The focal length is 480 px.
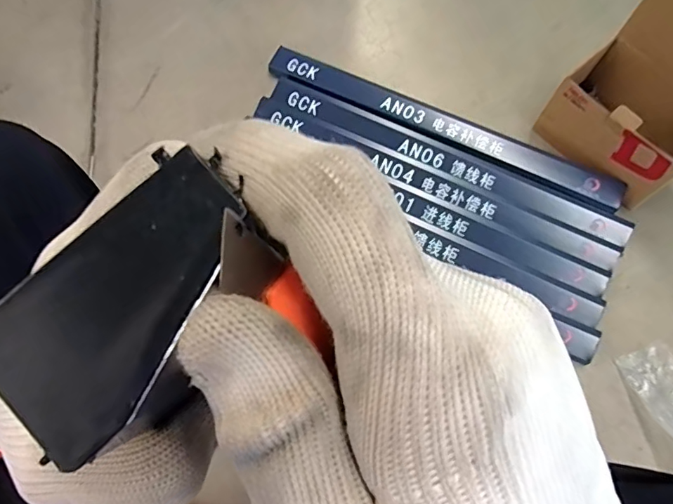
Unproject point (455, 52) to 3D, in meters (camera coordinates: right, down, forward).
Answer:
(0.297, -0.499, 1.194)

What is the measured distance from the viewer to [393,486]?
0.090m

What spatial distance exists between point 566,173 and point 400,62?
0.478 meters

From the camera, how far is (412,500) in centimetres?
8.8

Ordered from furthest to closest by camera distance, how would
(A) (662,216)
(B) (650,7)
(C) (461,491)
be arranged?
(A) (662,216)
(B) (650,7)
(C) (461,491)

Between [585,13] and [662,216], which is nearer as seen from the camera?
[662,216]

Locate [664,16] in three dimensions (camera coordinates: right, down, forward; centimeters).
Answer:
(62.9, -45.2, 91.7)

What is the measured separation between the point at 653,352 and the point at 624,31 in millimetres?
639

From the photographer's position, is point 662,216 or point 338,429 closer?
point 338,429

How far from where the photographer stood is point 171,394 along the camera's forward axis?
0.145 meters

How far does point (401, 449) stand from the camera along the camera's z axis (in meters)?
0.088

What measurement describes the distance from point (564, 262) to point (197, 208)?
3.206ft

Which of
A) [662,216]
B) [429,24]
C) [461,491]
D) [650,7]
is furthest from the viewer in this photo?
[429,24]

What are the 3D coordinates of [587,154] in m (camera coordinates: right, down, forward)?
(0.521, -0.202, 0.993)

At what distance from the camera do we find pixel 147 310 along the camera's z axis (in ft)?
0.316

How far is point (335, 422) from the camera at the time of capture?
0.098m

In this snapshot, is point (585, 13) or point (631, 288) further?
point (585, 13)

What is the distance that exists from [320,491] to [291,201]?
5.7cm

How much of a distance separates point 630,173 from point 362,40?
0.691 metres

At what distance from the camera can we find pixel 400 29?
1.224 meters

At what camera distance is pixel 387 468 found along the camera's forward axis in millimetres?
90

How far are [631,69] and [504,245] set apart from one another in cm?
45.9

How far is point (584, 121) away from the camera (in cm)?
96.0
